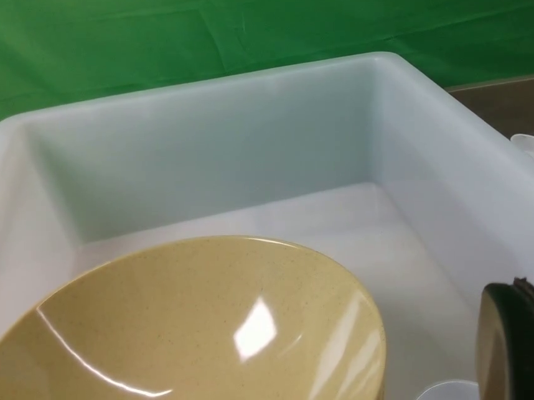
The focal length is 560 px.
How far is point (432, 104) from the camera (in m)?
0.49
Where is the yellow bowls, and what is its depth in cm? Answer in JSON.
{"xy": [197, 318], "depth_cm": 40.5}
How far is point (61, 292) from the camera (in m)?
0.37
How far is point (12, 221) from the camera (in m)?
0.46
